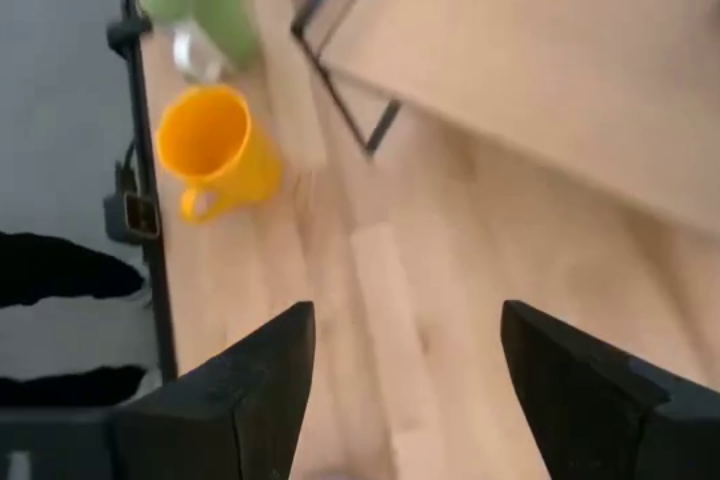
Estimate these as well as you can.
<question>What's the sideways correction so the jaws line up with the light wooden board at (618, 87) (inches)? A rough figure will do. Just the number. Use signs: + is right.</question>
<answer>6</answer>
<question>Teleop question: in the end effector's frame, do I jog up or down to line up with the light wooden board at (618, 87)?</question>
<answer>up</answer>
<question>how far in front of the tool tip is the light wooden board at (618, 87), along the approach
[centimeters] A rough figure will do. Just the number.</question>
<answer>19</answer>
